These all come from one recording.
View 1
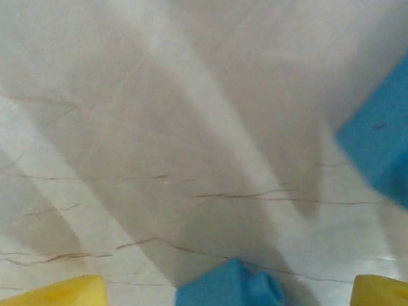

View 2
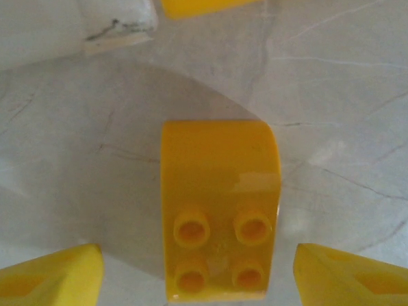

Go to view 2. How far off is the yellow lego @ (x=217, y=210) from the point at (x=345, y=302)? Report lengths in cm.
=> I'd say 3.7 cm.
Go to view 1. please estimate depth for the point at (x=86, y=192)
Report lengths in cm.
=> Approximately 8.5 cm.
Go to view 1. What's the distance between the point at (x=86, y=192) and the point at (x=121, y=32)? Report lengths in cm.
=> Straight line: 3.6 cm.
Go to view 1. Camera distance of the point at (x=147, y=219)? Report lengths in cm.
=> That's 8.9 cm.
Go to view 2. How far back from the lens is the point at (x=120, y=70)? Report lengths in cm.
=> Its depth is about 7.5 cm.
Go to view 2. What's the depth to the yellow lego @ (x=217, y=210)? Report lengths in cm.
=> 7.1 cm, roughly.
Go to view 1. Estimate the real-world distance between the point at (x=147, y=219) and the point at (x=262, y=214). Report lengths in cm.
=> About 2.7 cm apart.
